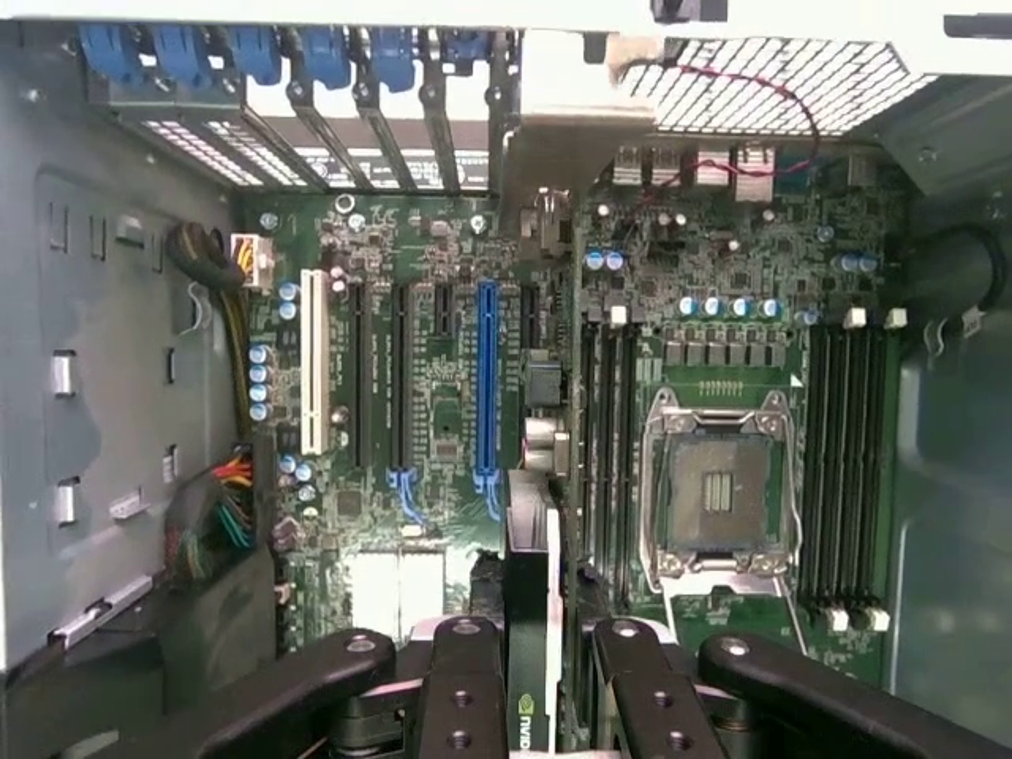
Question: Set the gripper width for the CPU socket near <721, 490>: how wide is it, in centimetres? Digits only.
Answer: 7.9

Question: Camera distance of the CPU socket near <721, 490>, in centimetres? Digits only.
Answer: 31.2

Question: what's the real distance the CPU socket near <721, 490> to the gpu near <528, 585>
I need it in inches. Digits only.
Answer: 8.4

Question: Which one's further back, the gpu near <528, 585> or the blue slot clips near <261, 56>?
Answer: blue slot clips

